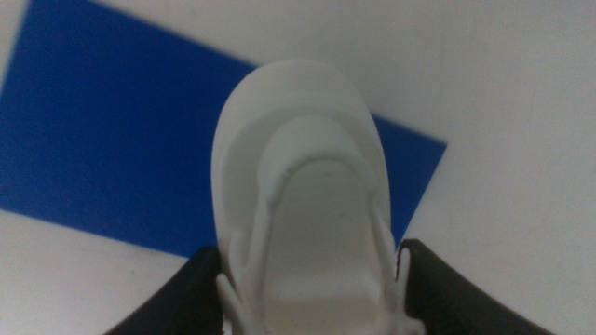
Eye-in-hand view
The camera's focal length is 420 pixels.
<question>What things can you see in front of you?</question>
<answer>I can see a smooth, rounded white object, a flat blue rectangle, a pale surface, and dark gripper fingers at the bottom edge.</answer>
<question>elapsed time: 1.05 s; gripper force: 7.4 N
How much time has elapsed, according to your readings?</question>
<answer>The elapsed time is 1.05 s.</answer>
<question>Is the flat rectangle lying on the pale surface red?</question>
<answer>No, the flat rectangle is blue.</answer>
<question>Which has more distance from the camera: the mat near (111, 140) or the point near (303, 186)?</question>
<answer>Of the point near (303, 186) and the mat near (111, 140), the one farther from the camera is the mat.</answer>
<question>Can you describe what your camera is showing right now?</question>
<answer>A blurry close view shows a smooth white rounded object between dark gripper fingers, above a flat blue rectangle on a pale surface.</answer>
